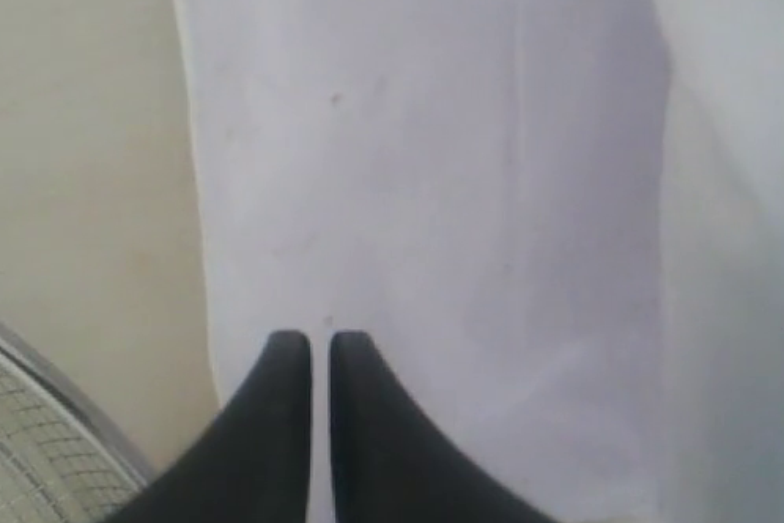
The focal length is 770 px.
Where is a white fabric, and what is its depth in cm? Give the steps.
Position in the image: (427, 79)
Opposite edges: (205, 239), (654, 194)
Size in the image = sqrt((654 - 205)**2 + (239 - 194)**2) = 451 px
Real size ~ 15.5 cm
Depth = focal length * real size / size in the image = 770 * 15.5 / 451 = 26.5 cm
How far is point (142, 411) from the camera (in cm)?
24.6
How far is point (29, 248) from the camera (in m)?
0.233
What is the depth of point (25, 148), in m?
0.229
